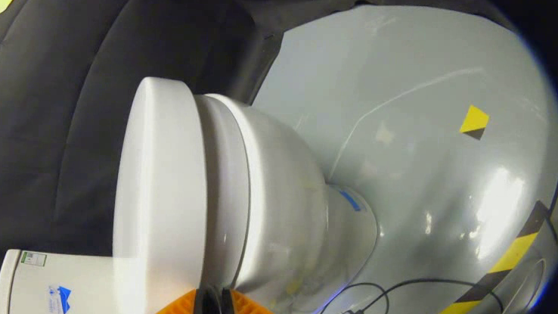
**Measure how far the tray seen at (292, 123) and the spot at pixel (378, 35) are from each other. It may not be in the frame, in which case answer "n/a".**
n/a

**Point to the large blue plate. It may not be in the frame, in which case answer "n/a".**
n/a

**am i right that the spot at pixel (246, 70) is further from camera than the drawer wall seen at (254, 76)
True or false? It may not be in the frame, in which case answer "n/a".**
n/a

**What's the distance from my viewpoint to the spot at pixel (320, 14)?**
714 millimeters.

